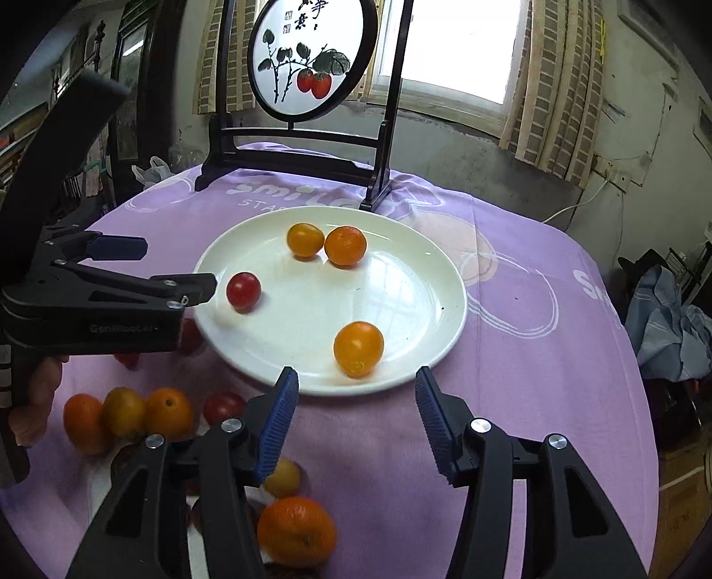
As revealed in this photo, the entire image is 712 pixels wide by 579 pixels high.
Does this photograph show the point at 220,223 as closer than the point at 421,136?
Yes

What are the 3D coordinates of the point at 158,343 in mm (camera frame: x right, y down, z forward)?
(-83, 17, 92)

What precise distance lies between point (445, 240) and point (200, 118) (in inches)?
56.88

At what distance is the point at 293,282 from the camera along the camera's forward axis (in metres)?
0.267

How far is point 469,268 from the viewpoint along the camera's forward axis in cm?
31.5

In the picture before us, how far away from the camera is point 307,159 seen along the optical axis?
0.426m

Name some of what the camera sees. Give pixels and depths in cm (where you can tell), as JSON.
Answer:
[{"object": "yellow-orange kumquat", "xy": [305, 239], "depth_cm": 28.0}, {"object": "red cherry tomato", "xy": [244, 291], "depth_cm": 21.5}, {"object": "white plate", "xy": [423, 263], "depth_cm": 29.5}, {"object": "black-framed round painted screen", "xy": [312, 58]}, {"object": "mandarin", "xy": [296, 530], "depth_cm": 9.7}]

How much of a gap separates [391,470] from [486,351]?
13.9 cm

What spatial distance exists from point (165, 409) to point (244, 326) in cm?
10.2

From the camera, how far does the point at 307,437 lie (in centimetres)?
16.6

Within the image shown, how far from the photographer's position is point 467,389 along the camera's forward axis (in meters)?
0.204

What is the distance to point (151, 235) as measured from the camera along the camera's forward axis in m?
0.306

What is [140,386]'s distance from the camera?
0.543ft

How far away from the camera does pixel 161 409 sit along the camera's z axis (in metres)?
0.130

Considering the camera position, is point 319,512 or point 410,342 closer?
point 319,512

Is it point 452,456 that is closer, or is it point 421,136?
point 452,456

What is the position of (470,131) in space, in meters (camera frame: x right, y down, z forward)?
(0.402, -0.614, 0.781)

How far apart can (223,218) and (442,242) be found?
12.08 inches
